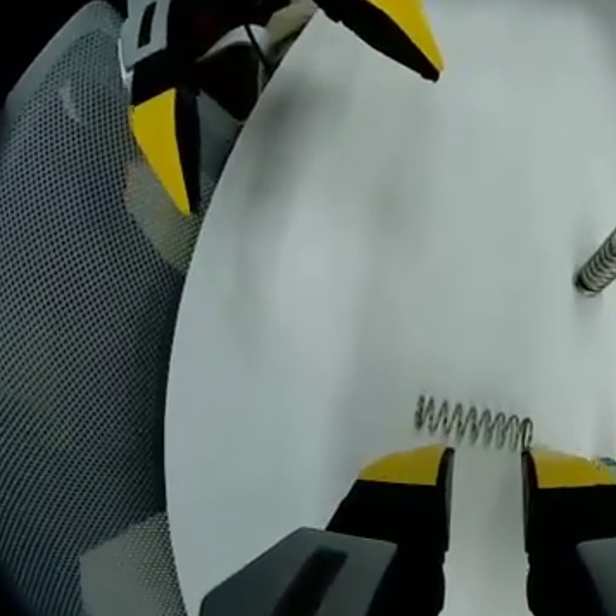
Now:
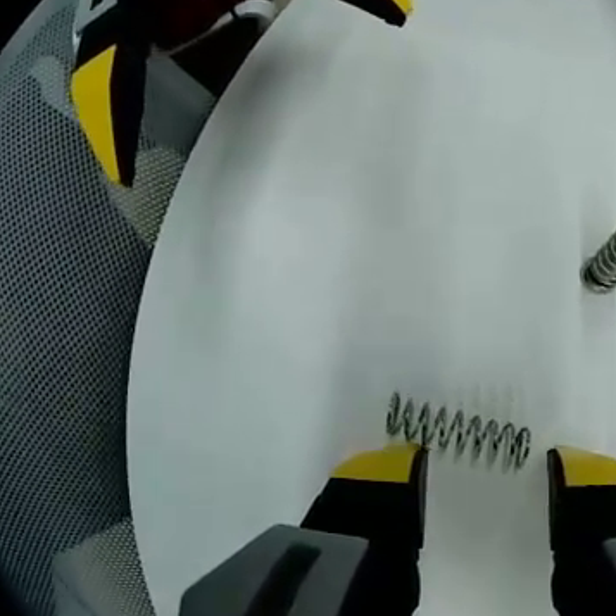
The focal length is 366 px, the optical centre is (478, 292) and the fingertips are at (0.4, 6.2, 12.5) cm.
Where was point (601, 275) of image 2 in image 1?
[589, 282]
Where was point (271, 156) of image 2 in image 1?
[298, 185]
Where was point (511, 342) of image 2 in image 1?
[513, 343]
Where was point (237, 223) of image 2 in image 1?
[267, 246]
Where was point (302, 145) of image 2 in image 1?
[329, 175]
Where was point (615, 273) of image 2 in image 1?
[600, 280]
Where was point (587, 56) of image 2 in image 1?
[576, 87]
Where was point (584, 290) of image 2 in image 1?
[575, 295]
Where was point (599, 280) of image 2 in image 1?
[588, 286]
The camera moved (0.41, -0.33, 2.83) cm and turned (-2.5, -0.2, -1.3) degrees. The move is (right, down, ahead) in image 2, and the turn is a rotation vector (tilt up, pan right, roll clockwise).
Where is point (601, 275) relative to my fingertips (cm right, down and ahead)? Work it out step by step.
In image 1: (589, 282)
Lens distortion: too large to triangulate
Depth by eye ≈ 13.8 cm
Right of the camera ≈ 4.8 cm
Down from the camera ≈ -0.7 cm
Offset = (right, down, depth) - fingertips = (4.8, -0.7, 13.8) - (0.4, 6.2, 12.5) = (4.4, -6.9, 1.3) cm
Would the fingertips close on that exact spot? no
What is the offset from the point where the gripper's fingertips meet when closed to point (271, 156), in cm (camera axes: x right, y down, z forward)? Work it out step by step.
In image 1: (298, 185)
Lens distortion: too large to triangulate
Depth by eye ≈ 16.0 cm
Right of the camera ≈ -10.8 cm
Down from the camera ≈ -7.1 cm
Offset = (right, down, depth) - fingertips = (-10.8, -7.1, 16.0) - (0.4, 6.2, 12.5) = (-11.2, -13.3, 3.5) cm
Would the fingertips close on that exact spot? no
